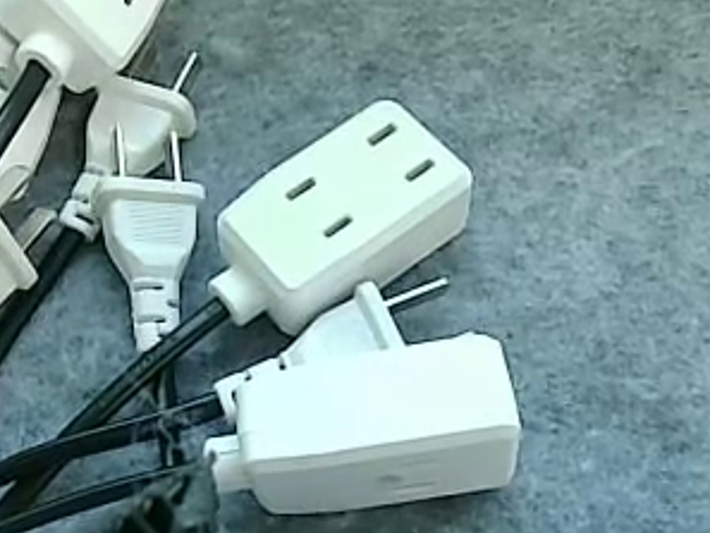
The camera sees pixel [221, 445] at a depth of 20.9 centimetres.
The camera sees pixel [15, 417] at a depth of 24.3 centimetres.
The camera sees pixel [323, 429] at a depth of 19.9 centimetres.
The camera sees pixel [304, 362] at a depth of 22.3 centimetres.
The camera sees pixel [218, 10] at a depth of 30.1 centimetres.
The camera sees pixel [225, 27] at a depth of 29.8 centimetres.
